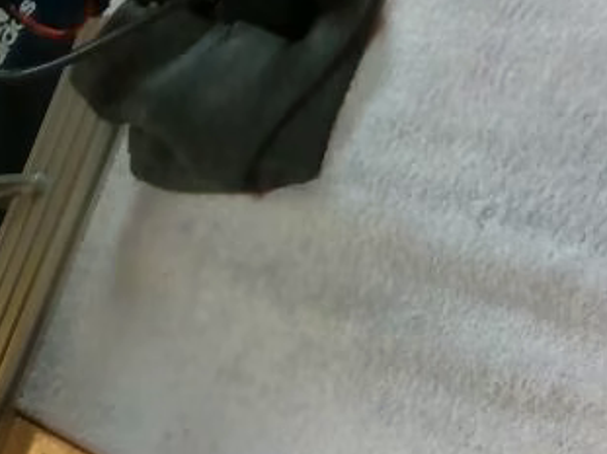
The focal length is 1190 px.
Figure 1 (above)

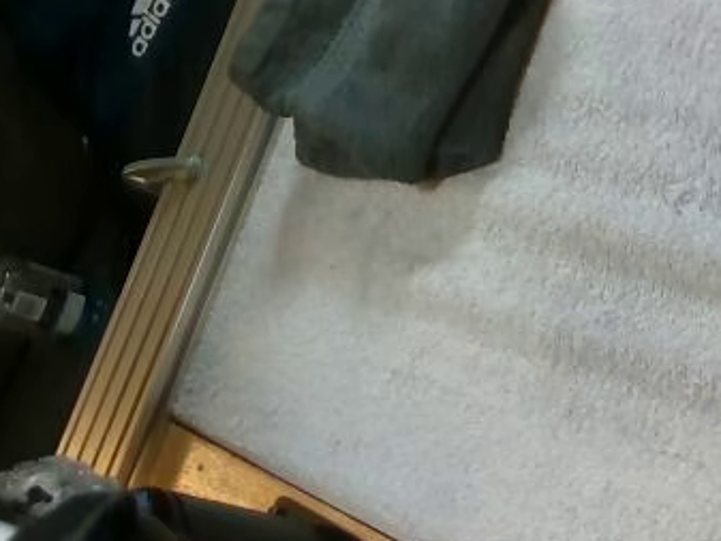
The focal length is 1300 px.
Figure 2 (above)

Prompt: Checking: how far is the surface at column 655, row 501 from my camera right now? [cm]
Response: 49.6

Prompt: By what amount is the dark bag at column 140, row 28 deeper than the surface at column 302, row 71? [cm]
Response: 103.7

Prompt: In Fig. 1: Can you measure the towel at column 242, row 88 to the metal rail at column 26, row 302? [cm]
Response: 26.8

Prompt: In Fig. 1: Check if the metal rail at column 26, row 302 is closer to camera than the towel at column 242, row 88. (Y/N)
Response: N

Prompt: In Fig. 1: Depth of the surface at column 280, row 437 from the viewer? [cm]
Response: 59.3

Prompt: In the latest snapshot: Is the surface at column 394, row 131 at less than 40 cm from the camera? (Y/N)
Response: N

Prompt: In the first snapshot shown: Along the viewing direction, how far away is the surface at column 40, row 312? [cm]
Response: 83.2

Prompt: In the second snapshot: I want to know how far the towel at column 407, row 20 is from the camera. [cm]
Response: 69.8

